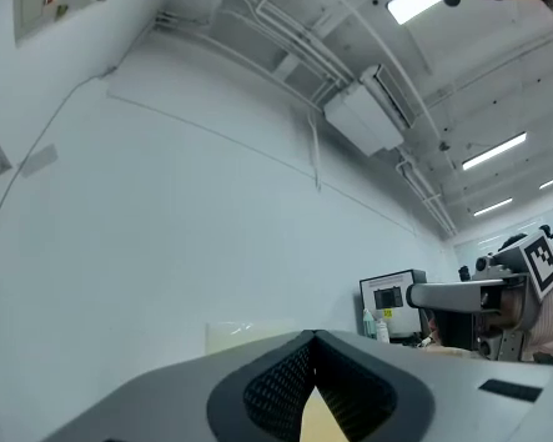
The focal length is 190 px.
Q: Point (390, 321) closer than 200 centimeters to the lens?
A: yes
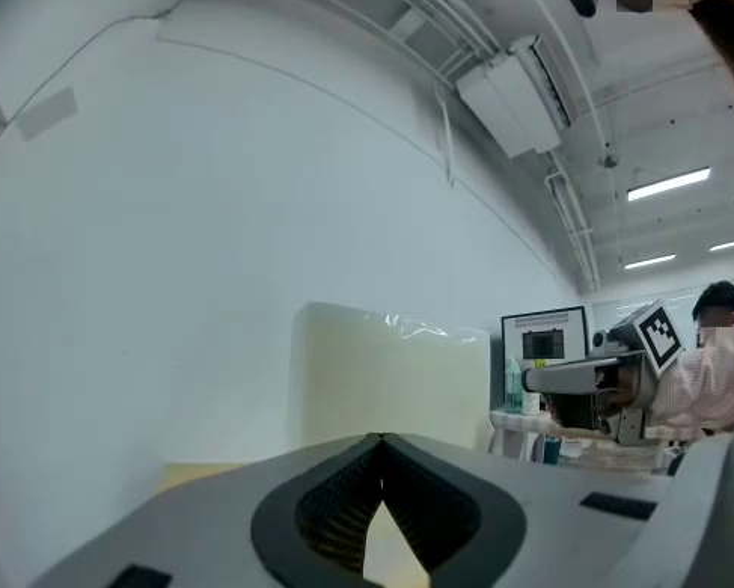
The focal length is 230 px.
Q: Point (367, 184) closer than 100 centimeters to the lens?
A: yes
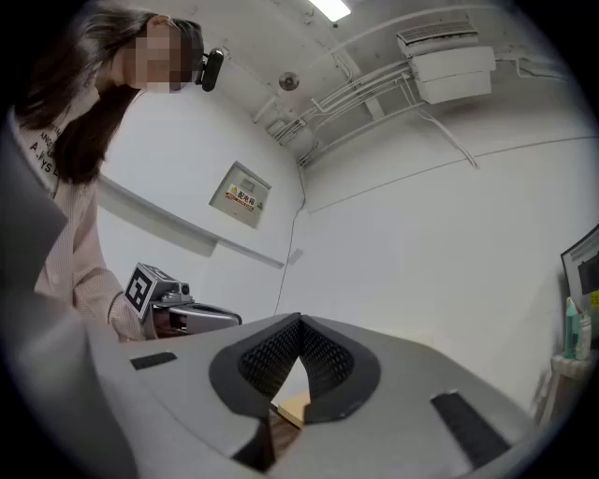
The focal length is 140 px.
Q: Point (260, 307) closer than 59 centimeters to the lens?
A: no
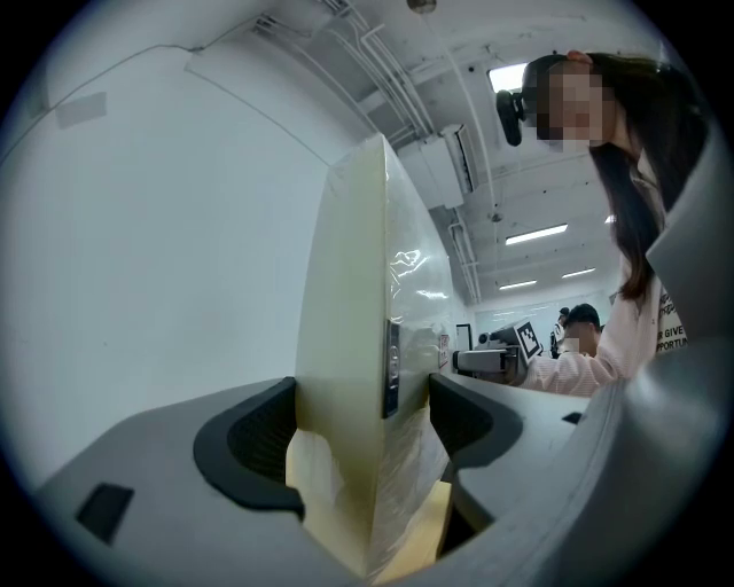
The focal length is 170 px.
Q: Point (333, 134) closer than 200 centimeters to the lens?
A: yes
